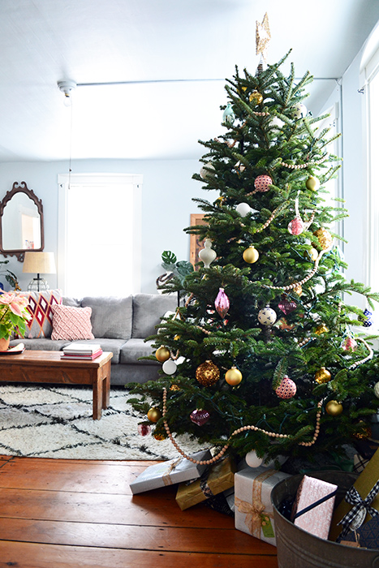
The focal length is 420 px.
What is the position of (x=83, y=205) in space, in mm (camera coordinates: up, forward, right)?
(1180, 6266, -1590)

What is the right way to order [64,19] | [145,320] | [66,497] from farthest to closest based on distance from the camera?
[145,320] > [64,19] > [66,497]

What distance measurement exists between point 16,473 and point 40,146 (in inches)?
179

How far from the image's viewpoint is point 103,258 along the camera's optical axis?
6242mm

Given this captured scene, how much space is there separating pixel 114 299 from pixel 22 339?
104 cm

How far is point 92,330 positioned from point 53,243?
2.30 metres

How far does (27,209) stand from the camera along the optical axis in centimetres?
622

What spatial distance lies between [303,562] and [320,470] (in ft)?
1.51

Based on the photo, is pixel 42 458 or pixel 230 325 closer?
pixel 230 325

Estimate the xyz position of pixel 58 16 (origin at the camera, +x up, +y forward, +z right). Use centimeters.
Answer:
(174, 270, -85)

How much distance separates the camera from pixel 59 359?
119 inches

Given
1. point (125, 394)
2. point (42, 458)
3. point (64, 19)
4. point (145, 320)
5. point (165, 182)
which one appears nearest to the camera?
point (42, 458)

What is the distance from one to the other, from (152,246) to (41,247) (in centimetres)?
169

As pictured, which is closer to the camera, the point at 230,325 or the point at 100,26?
the point at 230,325

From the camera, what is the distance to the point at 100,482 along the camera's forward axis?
2.03 m

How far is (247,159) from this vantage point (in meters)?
1.82

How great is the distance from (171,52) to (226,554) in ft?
10.4

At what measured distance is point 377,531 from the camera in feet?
3.80

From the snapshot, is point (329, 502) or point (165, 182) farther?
point (165, 182)

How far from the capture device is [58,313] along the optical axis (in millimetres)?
4320

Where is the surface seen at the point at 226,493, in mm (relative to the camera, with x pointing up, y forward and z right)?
(-914, 1811, 163)

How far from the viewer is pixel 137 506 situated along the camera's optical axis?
1805 millimetres

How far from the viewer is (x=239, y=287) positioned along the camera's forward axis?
171cm
